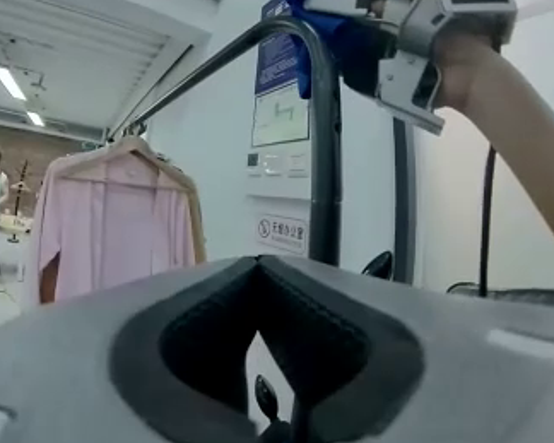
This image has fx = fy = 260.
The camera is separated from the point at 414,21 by 0.15m.
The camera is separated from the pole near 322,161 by 0.19m.
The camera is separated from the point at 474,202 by 0.73m.
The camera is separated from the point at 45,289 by 0.58m.
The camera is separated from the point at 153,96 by 2.44m.
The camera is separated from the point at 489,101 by 0.16m.
